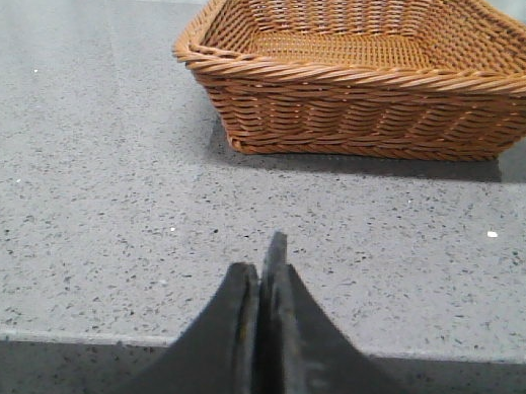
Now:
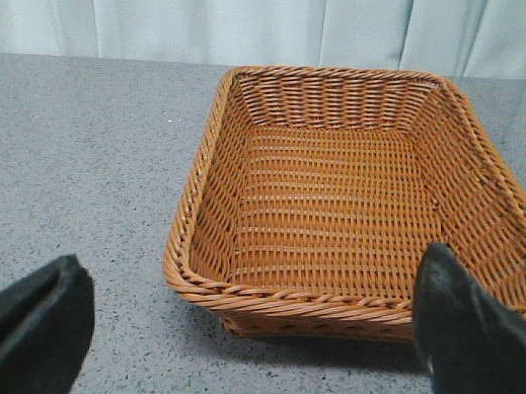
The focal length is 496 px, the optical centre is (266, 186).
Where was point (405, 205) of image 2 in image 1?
hidden
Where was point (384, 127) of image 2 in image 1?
[390, 34]
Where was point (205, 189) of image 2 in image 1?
[213, 27]
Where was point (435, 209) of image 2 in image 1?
hidden
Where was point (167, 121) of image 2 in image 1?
[172, 33]
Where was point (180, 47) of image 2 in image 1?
out of view
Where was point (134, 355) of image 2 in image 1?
[141, 161]
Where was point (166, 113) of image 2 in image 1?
[171, 30]
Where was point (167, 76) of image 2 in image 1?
[172, 10]
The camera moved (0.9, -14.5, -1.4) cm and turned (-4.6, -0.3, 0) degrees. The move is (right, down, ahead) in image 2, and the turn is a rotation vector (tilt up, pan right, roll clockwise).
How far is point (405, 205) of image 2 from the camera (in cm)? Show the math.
Match in image 1: hidden, so can't triangulate
Depth by eye ≈ 43.3 cm
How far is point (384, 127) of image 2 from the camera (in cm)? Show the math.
Match in image 1: (390, 34)
Lens distortion: small
Corrected for the turn = (390, 34) rotated by (4.6, 0.3, 0) degrees = (396, -11)
Disparity in y = -11 − 127 = -138 px
Pixels from centre = -11 − 186 = -197 px
Depth = (focal length × move down − pixels from centre × move ahead) / disparity = (496 × (-14.5) − (-197) × (-1.4)) / (-138) = (-7192 − 275.8) / (-138) = -7467.8 / (-138) = 54.1 cm
